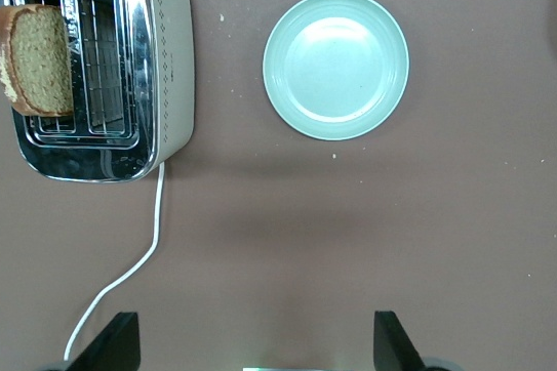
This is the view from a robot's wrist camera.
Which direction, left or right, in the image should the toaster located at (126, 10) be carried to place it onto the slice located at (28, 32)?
Left
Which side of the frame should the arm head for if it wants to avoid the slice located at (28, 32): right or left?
Right
